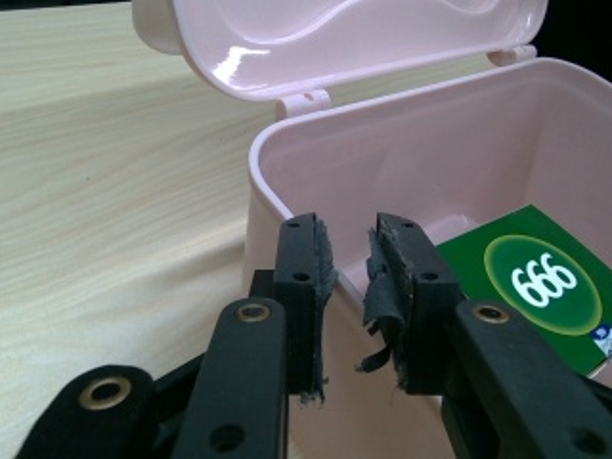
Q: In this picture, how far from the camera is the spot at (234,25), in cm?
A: About 15.5 centimetres.
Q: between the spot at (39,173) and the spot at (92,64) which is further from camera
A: The spot at (92,64).
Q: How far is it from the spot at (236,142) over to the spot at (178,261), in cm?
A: About 12.1 centimetres.
